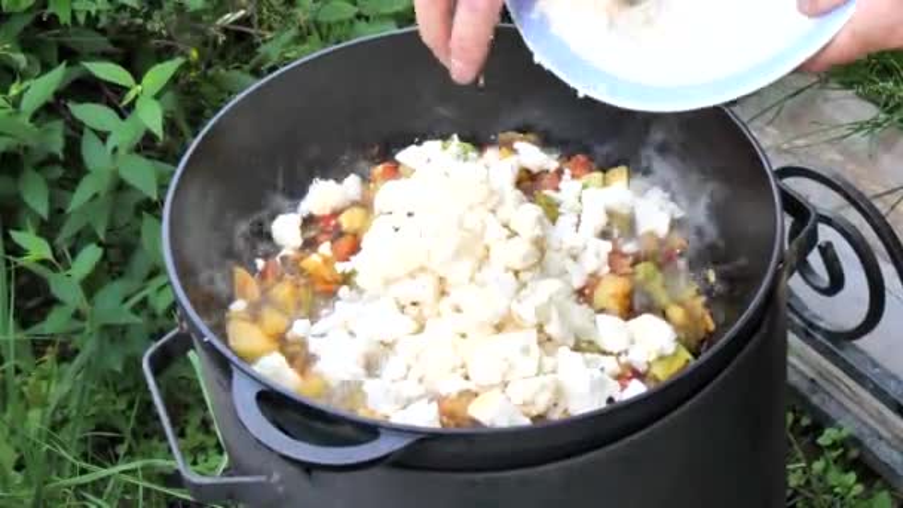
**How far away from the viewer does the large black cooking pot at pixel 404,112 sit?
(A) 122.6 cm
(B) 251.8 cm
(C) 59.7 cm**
A

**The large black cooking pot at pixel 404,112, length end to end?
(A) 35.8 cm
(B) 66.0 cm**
A

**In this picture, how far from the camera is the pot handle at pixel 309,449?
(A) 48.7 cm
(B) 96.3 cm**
B

